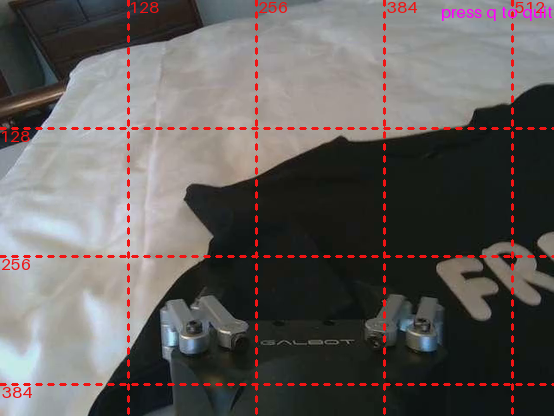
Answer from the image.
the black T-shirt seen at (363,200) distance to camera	313 mm
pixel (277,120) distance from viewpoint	485 mm
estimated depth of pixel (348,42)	687 mm
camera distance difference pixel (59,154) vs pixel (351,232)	298 mm
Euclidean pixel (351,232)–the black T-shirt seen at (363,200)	44 mm
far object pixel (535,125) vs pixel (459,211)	pixel (535,125)
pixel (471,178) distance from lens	314 mm
